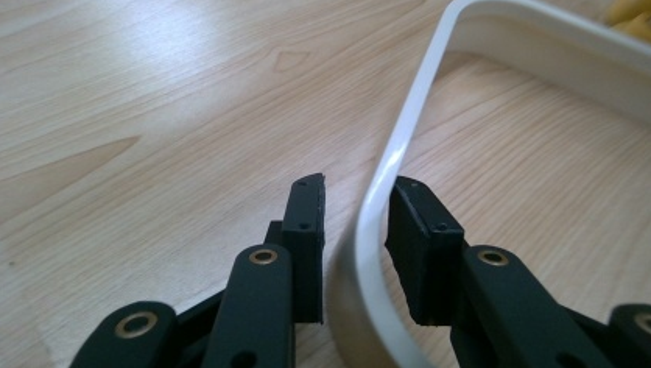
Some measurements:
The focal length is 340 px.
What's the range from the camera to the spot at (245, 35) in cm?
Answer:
About 16.0cm.
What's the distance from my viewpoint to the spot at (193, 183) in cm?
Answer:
About 11.9cm.
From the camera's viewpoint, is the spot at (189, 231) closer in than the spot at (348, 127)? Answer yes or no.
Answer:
Yes.
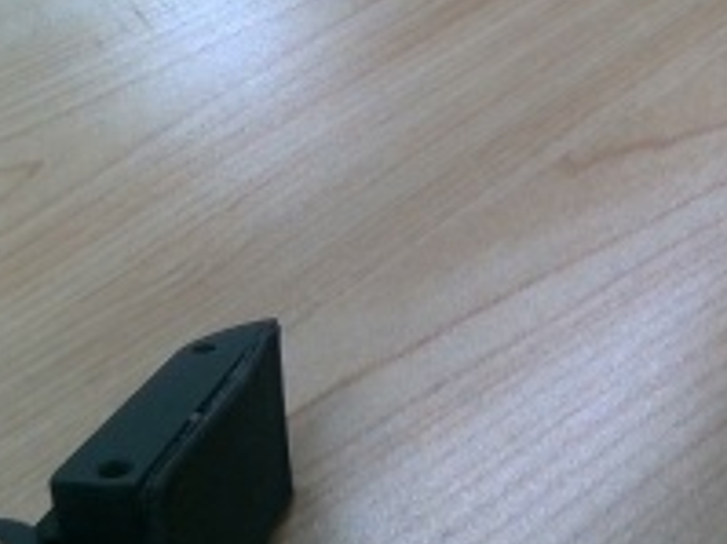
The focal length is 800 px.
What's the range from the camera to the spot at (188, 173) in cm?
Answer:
About 13.8cm.
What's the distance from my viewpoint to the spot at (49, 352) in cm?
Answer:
About 12.2cm.
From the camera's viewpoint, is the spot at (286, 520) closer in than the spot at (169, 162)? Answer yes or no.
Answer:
Yes.
